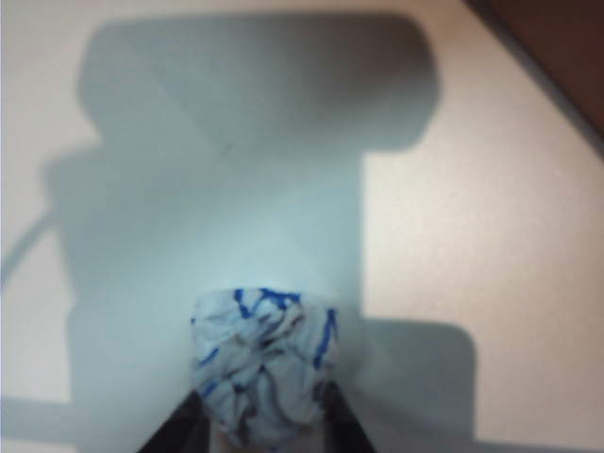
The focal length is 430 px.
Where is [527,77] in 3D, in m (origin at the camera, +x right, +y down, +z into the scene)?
(0.046, -0.032, 0.091)

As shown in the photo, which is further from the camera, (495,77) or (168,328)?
(168,328)

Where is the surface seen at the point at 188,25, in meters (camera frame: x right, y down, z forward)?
(-0.029, -0.048, 0.101)

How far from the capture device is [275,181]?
0.103 m

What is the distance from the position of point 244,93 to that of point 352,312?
2.30 inches

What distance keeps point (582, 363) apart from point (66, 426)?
13.6 cm

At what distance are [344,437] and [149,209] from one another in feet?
0.232

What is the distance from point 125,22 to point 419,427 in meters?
0.122

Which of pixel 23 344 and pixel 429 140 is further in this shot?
pixel 23 344

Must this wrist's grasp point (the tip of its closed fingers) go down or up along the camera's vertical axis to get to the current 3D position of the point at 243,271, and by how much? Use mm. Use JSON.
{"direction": "up", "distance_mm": 27}

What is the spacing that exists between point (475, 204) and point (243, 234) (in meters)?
0.055

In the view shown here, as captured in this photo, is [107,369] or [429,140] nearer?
[429,140]

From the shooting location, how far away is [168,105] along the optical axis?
105 millimetres

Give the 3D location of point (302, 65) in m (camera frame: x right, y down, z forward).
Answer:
(-0.002, -0.037, 0.098)

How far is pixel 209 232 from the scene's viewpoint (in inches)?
4.23

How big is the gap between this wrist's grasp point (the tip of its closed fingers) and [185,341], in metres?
0.030

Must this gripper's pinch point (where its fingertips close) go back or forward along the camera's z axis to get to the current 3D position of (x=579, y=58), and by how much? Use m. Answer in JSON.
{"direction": "back", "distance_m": 0.021}

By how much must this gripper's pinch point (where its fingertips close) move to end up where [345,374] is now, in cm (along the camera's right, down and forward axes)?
(1.8, -0.1, 1.2)

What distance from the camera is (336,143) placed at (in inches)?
3.92

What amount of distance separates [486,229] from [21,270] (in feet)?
0.396

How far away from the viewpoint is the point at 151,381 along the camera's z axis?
116 millimetres

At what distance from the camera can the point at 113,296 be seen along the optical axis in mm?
114

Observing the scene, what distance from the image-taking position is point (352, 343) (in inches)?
4.16

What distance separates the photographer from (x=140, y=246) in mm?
111

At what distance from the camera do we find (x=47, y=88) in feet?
0.357
